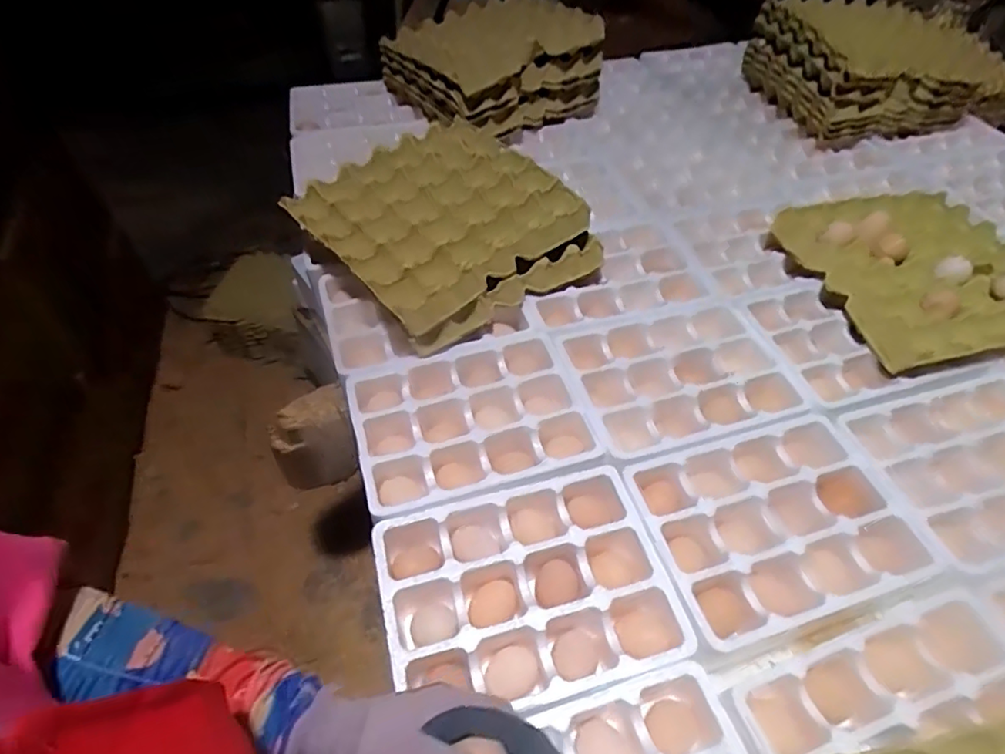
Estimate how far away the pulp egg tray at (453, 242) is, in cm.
72.5
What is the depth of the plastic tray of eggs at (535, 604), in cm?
51.8
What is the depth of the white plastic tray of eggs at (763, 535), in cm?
55.6
